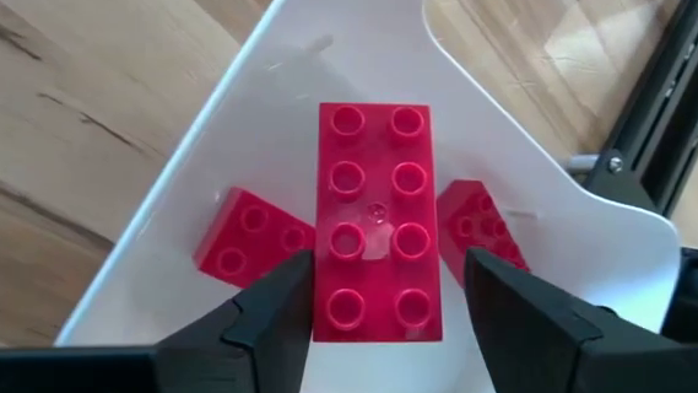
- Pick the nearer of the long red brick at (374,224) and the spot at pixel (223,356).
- the spot at pixel (223,356)
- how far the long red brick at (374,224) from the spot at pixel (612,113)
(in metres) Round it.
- 0.26 m
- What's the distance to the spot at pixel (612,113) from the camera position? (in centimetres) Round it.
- 28 cm
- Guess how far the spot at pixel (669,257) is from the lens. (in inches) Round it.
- 8 in
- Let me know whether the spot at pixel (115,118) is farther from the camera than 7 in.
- no
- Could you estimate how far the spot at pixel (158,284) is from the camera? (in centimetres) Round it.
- 15 cm
